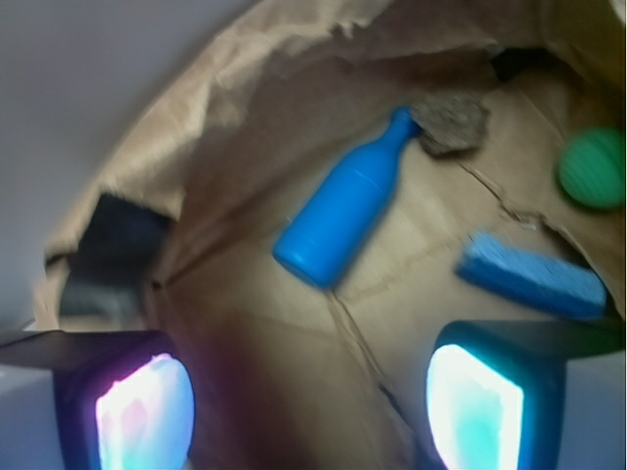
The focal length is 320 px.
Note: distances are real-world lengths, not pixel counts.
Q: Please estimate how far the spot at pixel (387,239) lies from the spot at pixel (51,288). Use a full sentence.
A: The vector from the spot at pixel (387,239) to the spot at pixel (51,288) has a length of 5.9 inches.
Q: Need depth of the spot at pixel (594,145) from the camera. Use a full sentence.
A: The depth of the spot at pixel (594,145) is 5.4 inches.
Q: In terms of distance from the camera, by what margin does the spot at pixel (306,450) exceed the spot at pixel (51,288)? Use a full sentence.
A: The distance from the camera to the spot at pixel (306,450) minus the distance to the spot at pixel (51,288) comes out to 3.2 inches.
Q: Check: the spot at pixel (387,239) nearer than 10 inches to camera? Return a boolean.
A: true
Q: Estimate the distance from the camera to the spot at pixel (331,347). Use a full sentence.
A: From where the picture was taken, the spot at pixel (331,347) is about 6.7 inches away.
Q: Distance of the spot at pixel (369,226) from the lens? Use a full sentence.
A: The spot at pixel (369,226) sits 6.2 inches from the camera.
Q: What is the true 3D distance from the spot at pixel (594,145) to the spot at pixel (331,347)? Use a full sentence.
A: In the real scene, the spot at pixel (594,145) and the spot at pixel (331,347) are separated by 6.3 inches, point to point.
